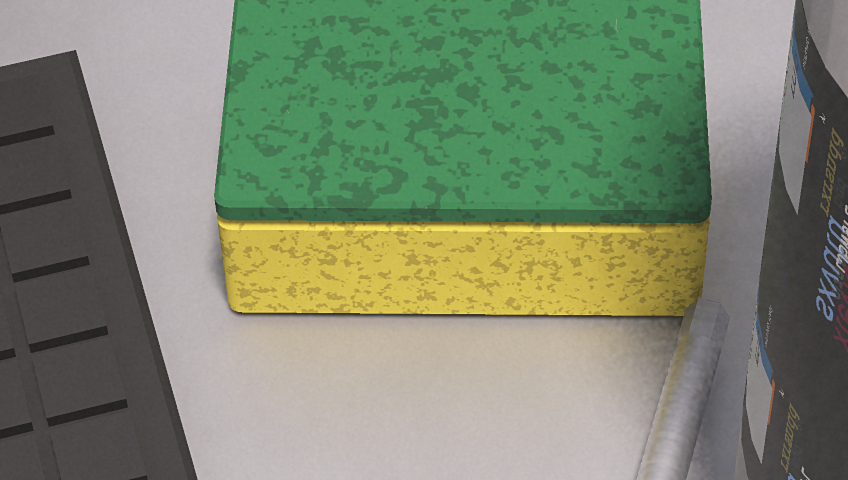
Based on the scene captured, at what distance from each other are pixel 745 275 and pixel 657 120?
44 millimetres

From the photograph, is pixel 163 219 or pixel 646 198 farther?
pixel 163 219

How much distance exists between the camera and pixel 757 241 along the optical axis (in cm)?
54.1

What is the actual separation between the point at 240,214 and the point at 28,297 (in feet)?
0.158

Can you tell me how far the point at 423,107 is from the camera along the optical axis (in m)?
0.517

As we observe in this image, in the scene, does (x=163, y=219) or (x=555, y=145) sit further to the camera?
(x=163, y=219)

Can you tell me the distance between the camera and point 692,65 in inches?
20.60

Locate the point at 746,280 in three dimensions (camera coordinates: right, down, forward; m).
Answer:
(0.068, 0.009, 0.534)

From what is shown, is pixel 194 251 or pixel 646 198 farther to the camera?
pixel 194 251

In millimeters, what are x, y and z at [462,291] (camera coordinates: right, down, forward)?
(8, 11, 522)

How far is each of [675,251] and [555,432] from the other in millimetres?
44

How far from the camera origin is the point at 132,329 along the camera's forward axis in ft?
1.680

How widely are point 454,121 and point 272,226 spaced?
0.043 metres

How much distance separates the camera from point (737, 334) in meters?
0.525

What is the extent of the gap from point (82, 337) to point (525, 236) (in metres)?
0.092

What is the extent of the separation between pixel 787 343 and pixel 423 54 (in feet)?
0.465

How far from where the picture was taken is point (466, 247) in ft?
1.675

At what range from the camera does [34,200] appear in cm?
53.2

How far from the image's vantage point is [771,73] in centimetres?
57.2

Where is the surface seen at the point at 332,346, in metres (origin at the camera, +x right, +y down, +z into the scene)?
(-0.019, 0.022, 0.526)

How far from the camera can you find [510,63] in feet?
1.721
